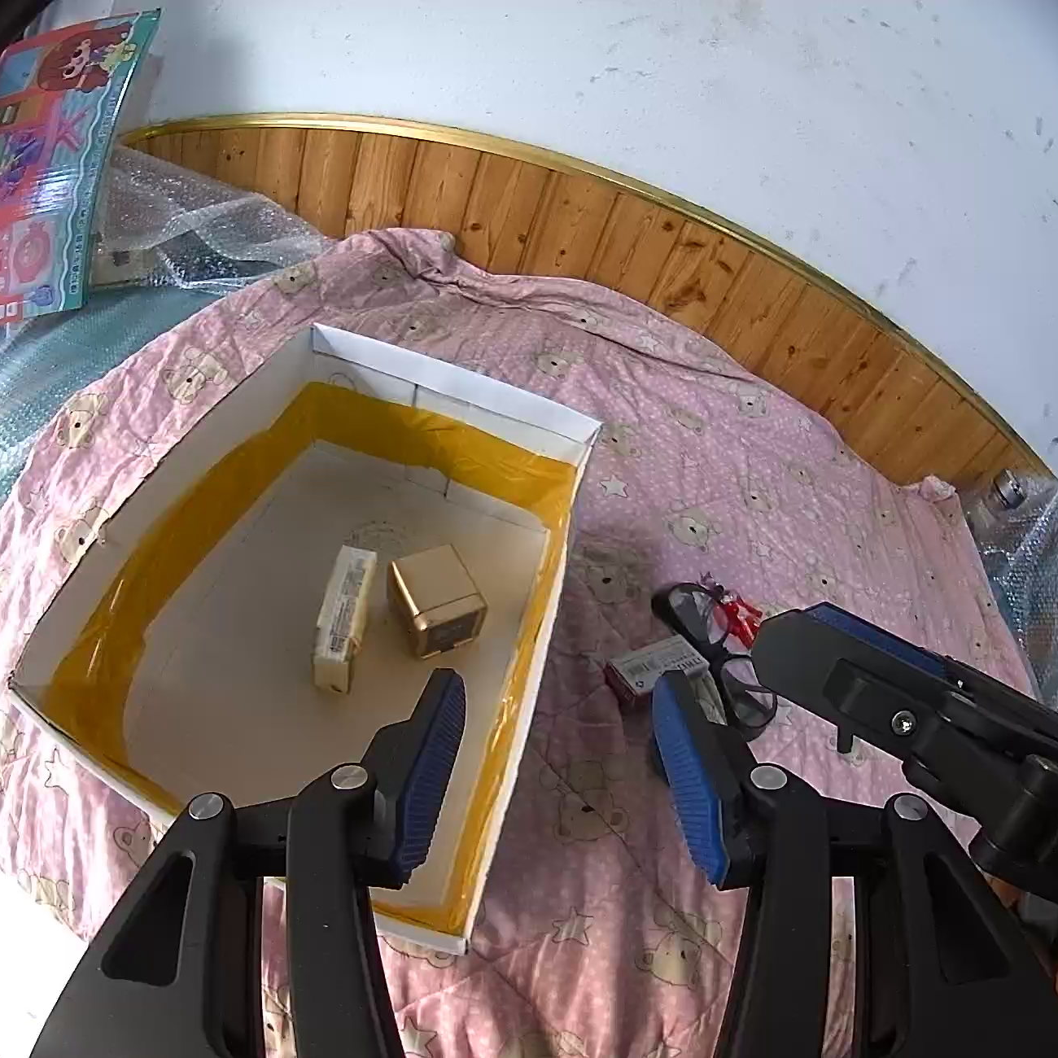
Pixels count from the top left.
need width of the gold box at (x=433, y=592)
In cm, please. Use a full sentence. The gold box at (x=433, y=592) has a width of 5.2 cm.
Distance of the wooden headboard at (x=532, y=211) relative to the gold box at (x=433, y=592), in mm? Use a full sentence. In the real scene, the gold box at (x=433, y=592) and the wooden headboard at (x=532, y=211) are separated by 533 mm, point to point.
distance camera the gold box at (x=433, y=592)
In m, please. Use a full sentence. From the lens, the gold box at (x=433, y=592) is about 0.297 m away.
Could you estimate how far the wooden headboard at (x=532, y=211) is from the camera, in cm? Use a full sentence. The wooden headboard at (x=532, y=211) lies at roughly 54.4 cm from the camera.
